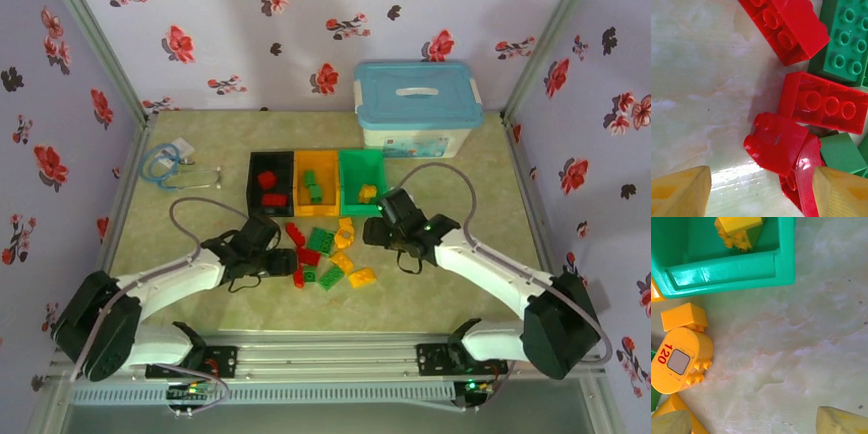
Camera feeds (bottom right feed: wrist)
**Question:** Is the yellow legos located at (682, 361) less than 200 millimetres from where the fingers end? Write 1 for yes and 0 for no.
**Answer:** 1

